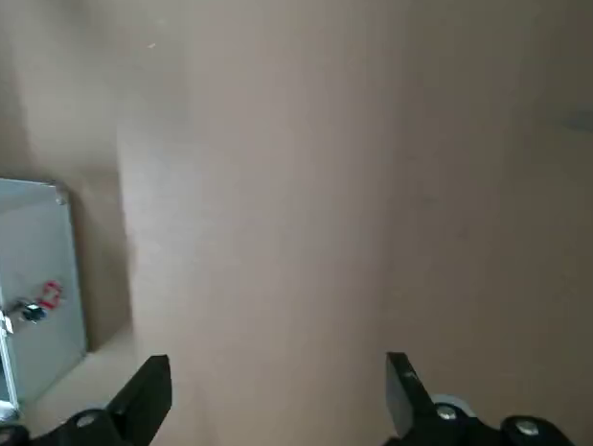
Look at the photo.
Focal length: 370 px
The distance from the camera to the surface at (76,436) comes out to 9 cm.
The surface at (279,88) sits 39 cm from the camera.
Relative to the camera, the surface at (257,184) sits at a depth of 42 cm.
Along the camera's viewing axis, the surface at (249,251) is 45 cm out.
